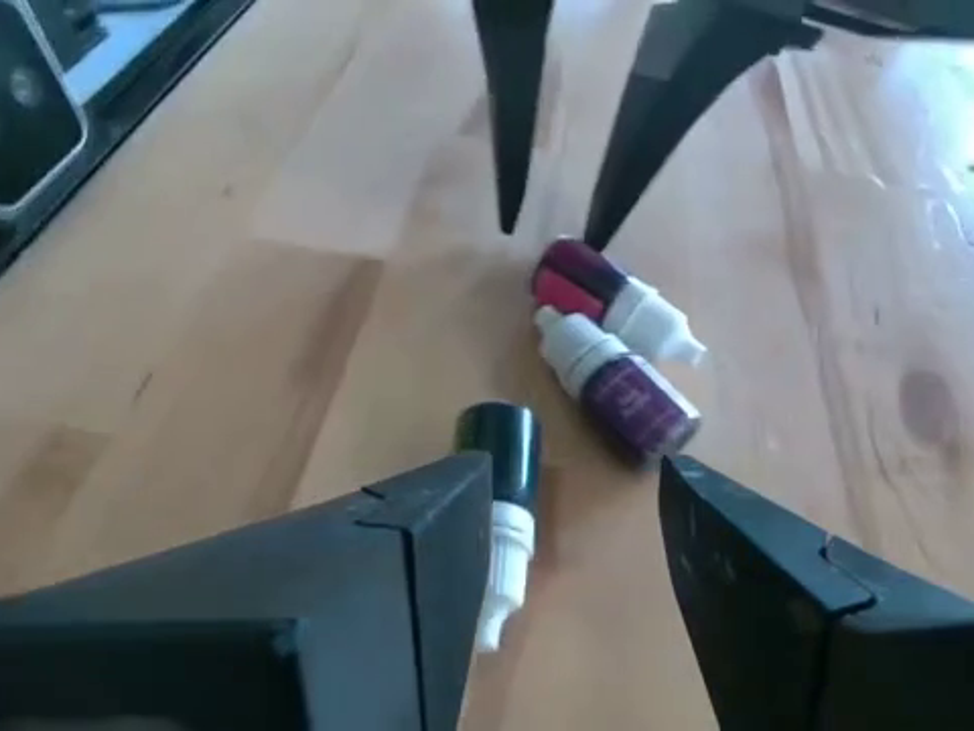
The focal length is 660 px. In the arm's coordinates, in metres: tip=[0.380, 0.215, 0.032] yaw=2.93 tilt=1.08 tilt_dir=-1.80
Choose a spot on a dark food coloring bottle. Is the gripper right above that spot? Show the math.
Dark food coloring bottle: pixel (611, 378)
Spot straight below the gripper: (561, 579)
Gap right in the picture ≈ 0.012 m
Gap up in the picture ≈ 0.041 m
Picture right, in the arm's axes = (cos(yaw), sin(yaw)) = (cos(2.93), sin(2.93)) = (-0.978, 0.210)
Picture up, in the arm's axes = (-sin(yaw), cos(yaw)) = (-0.210, -0.978)
Move = gap right × picture right + gap up × picture up = 0.012 × (-0.978, 0.210) + 0.041 × (-0.210, -0.978) = (-0.020, -0.038) m
New position = tip + move = (0.380, 0.215) + (-0.020, -0.038) = (0.360, 0.177) m
Distance to move = √((-0.020)² + (-0.038)²) = 0.043 m
Lined up (within 0.02 m)? 0.043 ≥ 0.02, so no
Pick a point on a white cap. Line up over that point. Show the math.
White cap: pixel (512, 518)
Spot straight below the gripper: (561, 579)
Gap right in the picture ≈ -0.010 m
Gap up in the picture ≈ 0.006 m
Picture right, in the arm's axes = (cos(yaw), sin(yaw)) = (cos(2.93), sin(2.93)) = (-0.978, 0.210)
Picture up, in the arm's axes = (-sin(yaw), cos(yaw)) = (-0.210, -0.978)
Move = gap right × picture right + gap up × picture up = -0.010 × (-0.978, 0.210) + 0.006 × (-0.210, -0.978) = (0.009, -0.008) m
New position = tip + move = (0.380, 0.215) + (0.009, -0.008) = (0.389, 0.207) m
Distance to move = √(0.009² + (-0.008)²) = 0.012 m
Already lined up (within 0.02 m)? 0.012 < 0.02, so yes
